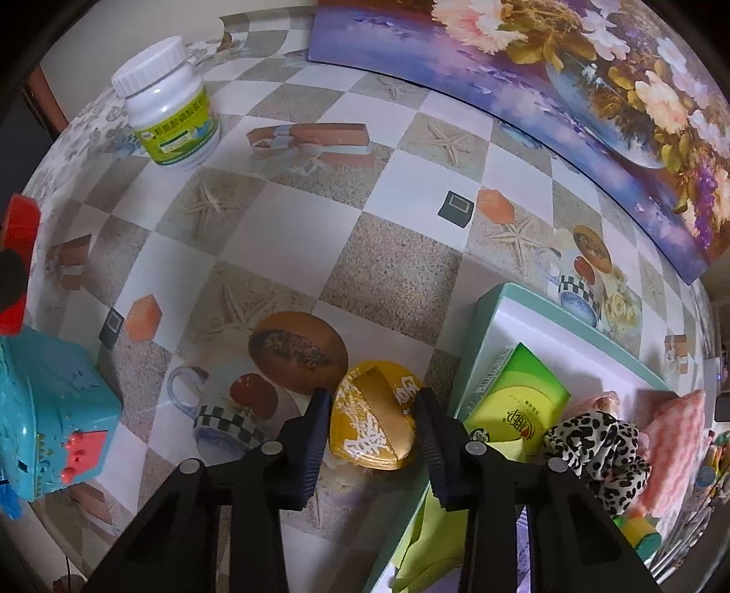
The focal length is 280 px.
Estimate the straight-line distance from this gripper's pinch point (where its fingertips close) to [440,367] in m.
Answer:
0.04

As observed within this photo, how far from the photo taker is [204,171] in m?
0.15

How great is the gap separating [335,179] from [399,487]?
0.602 ft

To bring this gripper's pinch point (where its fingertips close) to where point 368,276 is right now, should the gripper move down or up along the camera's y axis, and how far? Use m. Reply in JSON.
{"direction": "up", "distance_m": 0.061}

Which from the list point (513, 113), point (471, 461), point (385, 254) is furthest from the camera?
point (513, 113)

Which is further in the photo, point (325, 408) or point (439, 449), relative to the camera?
point (325, 408)

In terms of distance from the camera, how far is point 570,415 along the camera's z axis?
0.410 feet

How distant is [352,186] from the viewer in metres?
0.16

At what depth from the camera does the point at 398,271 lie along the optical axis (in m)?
0.15

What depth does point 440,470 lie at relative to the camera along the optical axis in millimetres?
73

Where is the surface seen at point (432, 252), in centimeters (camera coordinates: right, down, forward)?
(3.6, -4.0, 15.7)

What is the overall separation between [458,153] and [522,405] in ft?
0.59

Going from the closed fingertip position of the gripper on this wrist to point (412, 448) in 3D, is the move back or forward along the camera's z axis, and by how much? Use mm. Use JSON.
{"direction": "back", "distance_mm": 18}

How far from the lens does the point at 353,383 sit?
0.12m

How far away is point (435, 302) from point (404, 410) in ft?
0.21

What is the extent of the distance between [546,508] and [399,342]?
10.5 centimetres

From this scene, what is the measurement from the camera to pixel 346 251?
0.15 m

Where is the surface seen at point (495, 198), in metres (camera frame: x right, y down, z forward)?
(0.089, -0.087, 0.171)

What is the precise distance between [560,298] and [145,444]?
28.4cm

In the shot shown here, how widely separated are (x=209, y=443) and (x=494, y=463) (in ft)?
0.44

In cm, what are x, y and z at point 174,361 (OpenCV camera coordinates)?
(-10.9, 2.3, 12.8)

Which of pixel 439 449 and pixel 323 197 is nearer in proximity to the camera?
pixel 439 449

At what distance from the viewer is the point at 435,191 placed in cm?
16.7

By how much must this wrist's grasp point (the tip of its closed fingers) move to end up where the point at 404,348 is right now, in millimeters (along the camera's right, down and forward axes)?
(17, -23, 14)

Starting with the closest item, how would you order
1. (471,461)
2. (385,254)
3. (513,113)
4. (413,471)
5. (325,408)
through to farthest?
1. (471,461)
2. (325,408)
3. (413,471)
4. (385,254)
5. (513,113)

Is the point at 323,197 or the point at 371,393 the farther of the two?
the point at 323,197

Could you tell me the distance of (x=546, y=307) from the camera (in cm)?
12.8
